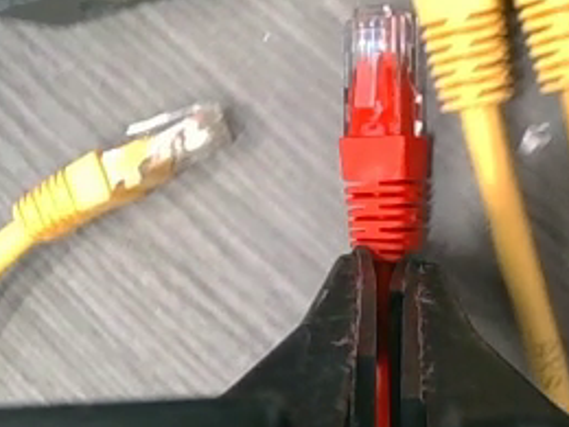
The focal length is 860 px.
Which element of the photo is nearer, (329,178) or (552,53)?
(552,53)

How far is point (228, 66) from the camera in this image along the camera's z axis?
166 millimetres

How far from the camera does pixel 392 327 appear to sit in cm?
13.4

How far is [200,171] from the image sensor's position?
170 mm

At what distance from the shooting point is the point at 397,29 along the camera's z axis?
141mm

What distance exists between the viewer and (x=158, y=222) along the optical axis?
0.175 metres

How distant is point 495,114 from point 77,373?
4.11 inches

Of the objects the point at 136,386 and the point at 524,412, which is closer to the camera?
the point at 524,412

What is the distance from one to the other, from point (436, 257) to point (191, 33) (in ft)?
0.211

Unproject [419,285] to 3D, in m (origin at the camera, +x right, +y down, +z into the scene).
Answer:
(0.020, 0.011, 0.129)

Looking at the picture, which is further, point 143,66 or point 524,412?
point 143,66

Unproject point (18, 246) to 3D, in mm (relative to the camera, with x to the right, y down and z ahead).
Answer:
(-51, 6, 177)

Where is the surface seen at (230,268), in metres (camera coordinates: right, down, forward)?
(-0.010, 0.010, 0.169)

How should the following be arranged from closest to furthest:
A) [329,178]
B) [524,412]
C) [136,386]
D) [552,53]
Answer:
[524,412] < [552,53] < [329,178] < [136,386]

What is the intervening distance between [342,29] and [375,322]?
58 mm

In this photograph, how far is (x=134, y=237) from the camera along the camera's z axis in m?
0.178

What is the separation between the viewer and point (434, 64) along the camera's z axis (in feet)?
0.442

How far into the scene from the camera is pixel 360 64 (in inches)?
5.60

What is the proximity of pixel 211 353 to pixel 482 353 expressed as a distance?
3.25 inches

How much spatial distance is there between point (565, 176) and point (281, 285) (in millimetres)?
57

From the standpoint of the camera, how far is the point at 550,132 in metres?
0.140

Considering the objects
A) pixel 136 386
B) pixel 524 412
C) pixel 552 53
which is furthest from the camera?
pixel 136 386
